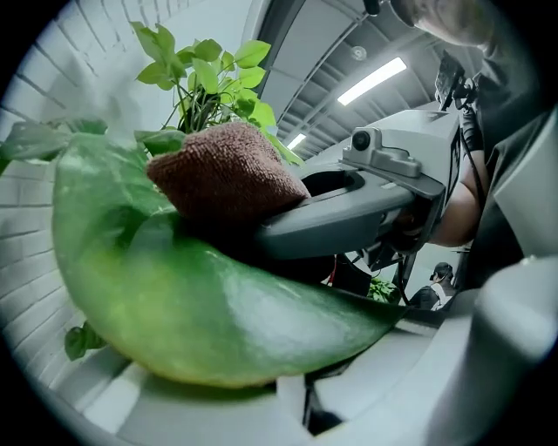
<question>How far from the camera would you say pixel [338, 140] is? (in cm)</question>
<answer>293.8</answer>
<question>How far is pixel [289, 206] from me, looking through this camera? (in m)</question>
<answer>0.088</answer>
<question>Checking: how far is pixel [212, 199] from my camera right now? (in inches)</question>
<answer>2.4</answer>
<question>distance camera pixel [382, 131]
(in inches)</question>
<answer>3.9</answer>
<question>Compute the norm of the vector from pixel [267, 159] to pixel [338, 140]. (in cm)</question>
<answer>382.5</answer>
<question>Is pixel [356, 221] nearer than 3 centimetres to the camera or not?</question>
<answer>no</answer>
